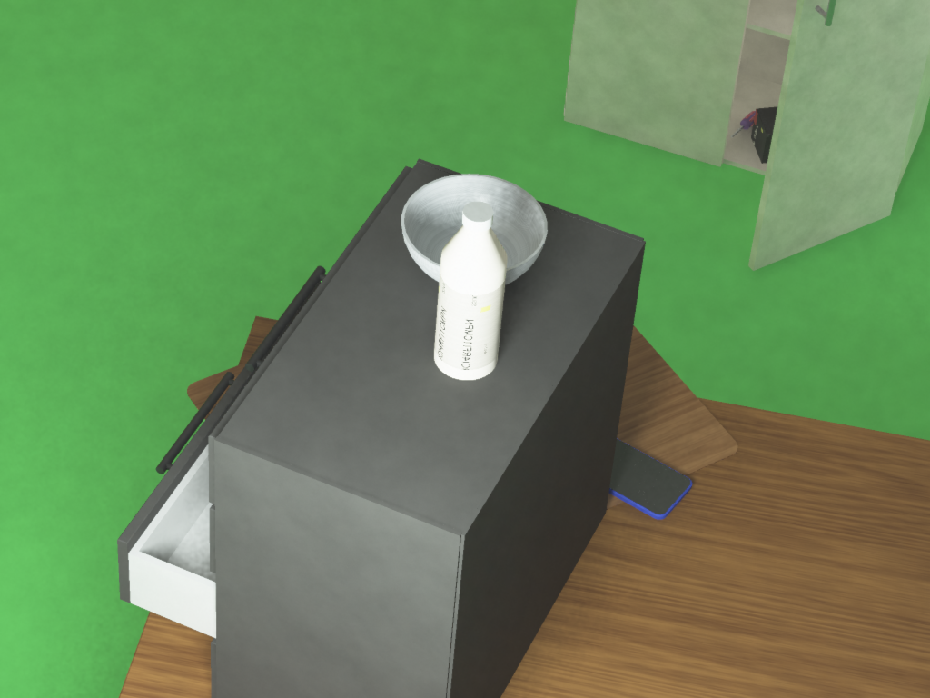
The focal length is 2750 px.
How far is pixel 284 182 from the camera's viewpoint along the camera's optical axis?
4.60 metres

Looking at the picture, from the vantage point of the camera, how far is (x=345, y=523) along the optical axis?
2721 millimetres

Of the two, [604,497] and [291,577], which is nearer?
[291,577]

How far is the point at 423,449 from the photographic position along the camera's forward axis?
107.59 inches

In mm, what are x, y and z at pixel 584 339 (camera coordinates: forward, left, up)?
(2853, -124, 10)

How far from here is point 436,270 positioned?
9.307ft

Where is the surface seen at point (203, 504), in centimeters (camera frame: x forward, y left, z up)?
(308.6, 29.3, -17.5)

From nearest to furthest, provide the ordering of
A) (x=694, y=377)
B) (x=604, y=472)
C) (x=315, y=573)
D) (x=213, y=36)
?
(x=315, y=573), (x=604, y=472), (x=694, y=377), (x=213, y=36)

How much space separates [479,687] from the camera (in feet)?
9.71

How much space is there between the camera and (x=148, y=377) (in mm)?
4270

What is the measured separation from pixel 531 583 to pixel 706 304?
1504 millimetres

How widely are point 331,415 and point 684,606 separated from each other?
24.71 inches

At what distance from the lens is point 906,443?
3.39 m

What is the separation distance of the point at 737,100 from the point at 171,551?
6.712 ft

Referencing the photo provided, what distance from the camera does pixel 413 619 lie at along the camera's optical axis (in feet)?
9.11

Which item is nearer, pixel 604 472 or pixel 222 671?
pixel 222 671

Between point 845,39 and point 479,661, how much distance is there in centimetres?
164.6
